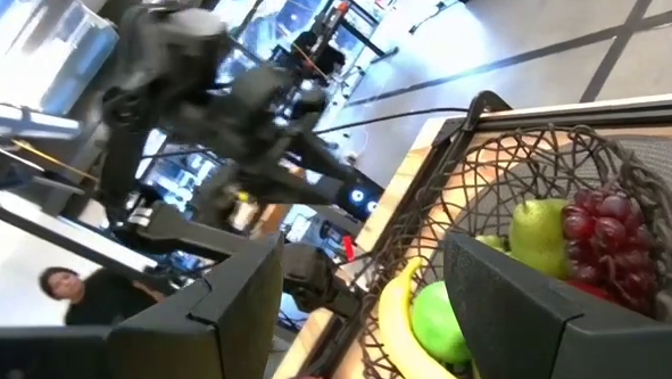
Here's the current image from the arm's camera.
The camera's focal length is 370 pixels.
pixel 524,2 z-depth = 260cm.
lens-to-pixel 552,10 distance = 226cm.
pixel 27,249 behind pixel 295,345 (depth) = 233cm.
